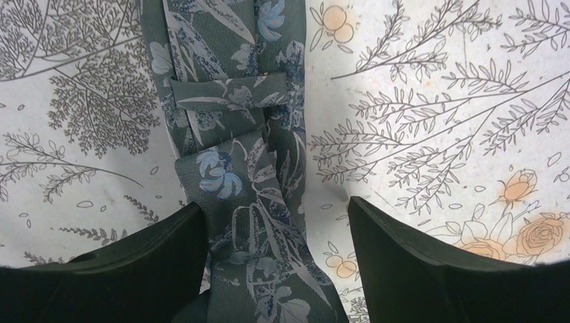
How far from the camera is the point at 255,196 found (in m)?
0.121

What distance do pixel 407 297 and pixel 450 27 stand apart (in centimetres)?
11.5

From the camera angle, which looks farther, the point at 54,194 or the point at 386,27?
the point at 54,194

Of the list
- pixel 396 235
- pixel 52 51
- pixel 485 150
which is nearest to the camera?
pixel 396 235

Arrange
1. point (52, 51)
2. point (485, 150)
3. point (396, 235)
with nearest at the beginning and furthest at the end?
point (396, 235), point (52, 51), point (485, 150)

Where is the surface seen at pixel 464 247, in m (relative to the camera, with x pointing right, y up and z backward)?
(0.105, -0.049, -0.170)

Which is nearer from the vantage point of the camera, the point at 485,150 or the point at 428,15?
the point at 428,15

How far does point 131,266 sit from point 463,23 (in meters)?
0.156

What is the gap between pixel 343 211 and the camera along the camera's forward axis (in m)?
0.158

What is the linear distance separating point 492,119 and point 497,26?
0.140ft

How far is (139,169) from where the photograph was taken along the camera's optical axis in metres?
0.145

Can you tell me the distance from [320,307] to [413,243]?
0.133 ft

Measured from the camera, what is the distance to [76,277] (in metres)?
0.051

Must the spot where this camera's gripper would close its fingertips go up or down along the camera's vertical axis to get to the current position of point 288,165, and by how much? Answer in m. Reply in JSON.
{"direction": "up", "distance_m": 0.018}

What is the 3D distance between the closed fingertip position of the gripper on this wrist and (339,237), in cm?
4.2

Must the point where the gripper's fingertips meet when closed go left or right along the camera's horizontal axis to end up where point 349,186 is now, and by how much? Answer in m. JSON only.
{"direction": "right", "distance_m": 0.035}

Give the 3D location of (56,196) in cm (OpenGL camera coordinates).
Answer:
(-12.0, -1.6, -14.9)

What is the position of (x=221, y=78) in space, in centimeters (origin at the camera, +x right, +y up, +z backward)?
(-2.6, 3.5, -11.7)

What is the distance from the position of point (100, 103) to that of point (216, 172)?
0.221ft

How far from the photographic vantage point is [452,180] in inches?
6.06

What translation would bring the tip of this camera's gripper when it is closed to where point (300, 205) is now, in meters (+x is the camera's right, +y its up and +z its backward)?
(0.009, -0.002, -0.001)

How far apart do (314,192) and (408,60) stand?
0.256 ft

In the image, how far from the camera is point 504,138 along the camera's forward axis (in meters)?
0.146

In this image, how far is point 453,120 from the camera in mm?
142

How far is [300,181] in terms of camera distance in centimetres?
14.3

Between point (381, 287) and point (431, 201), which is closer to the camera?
point (381, 287)

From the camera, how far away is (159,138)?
0.140 meters
